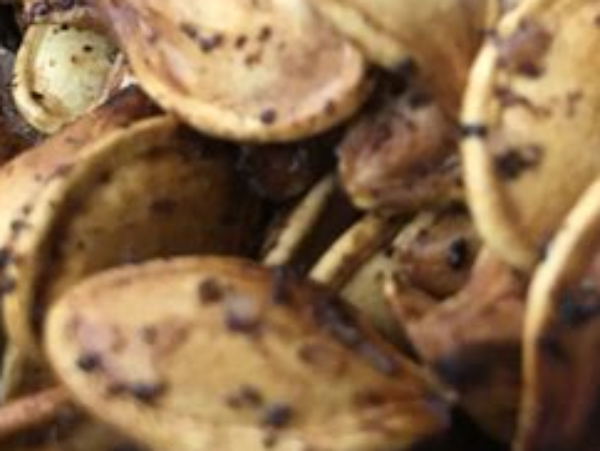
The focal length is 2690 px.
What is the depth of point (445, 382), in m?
0.128
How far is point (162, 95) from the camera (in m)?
0.136
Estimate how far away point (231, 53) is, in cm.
13.7
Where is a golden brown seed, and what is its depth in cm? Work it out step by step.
Pixel: (239, 367)
Opposite edges: (50, 323), (442, 422)
Apparent size = √((442 - 50)² + (422 - 323)²) = 404 px
Real size ≈ 1.9 cm
Depth = focal length · real size / apparent size = 2690 · 1.9 / 404 = 12.7 cm
